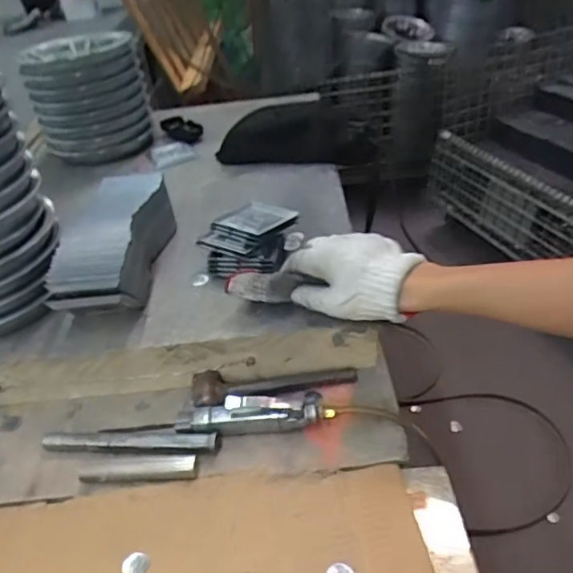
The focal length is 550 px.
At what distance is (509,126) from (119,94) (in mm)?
1312

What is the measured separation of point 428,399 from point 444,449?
0.431ft

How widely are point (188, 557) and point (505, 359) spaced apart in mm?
1035

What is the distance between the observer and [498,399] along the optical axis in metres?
1.379

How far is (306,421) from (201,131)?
796mm

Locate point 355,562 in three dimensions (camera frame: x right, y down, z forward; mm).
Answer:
(60, 240, 481)

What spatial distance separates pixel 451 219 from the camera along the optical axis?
1923mm

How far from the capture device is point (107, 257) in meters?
0.648

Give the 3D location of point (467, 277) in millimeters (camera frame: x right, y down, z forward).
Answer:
(168, -9, 514)

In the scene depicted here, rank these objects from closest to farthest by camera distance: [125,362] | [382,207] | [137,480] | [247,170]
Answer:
[137,480], [125,362], [247,170], [382,207]

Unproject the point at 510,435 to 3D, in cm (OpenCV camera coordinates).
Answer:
(53.8, 35.7, 132.7)

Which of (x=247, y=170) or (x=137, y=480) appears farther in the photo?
(x=247, y=170)

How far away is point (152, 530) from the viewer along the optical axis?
0.518m

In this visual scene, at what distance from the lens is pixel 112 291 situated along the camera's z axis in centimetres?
61.8

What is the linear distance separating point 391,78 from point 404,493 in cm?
202.9

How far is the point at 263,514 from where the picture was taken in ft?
1.722

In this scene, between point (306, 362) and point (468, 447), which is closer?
point (306, 362)

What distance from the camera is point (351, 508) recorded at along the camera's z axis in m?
0.523

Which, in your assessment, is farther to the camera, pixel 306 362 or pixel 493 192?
pixel 493 192

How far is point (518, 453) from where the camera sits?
1293 millimetres

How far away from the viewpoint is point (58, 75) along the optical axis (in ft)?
3.490

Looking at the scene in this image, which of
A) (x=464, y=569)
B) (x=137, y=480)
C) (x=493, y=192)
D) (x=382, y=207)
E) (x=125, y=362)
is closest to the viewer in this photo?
(x=464, y=569)

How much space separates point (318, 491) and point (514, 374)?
95.4 centimetres
